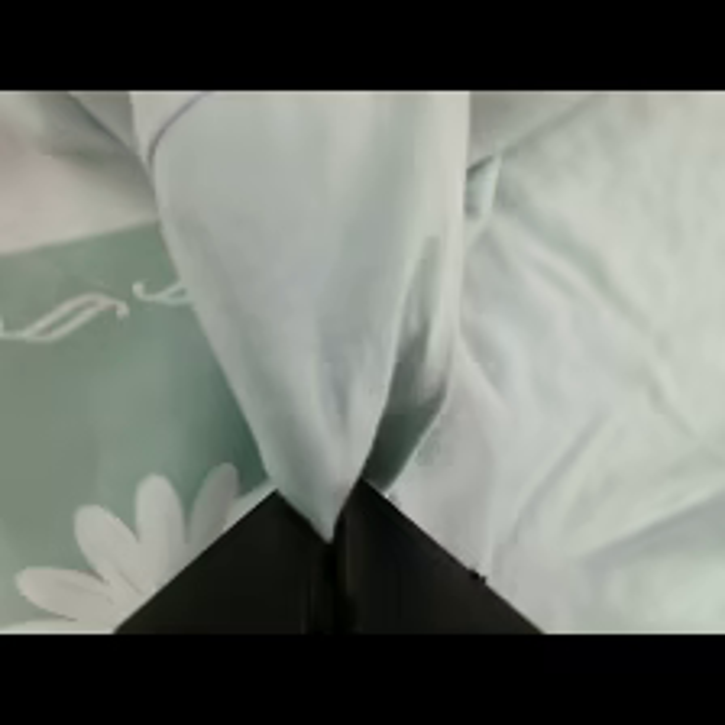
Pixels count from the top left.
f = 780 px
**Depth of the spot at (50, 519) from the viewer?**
21.6 cm.

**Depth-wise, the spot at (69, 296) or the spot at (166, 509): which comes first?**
The spot at (69, 296).

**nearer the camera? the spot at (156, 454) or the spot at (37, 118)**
The spot at (37, 118).

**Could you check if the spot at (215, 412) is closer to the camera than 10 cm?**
No.

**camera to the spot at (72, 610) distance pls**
23.0 cm.

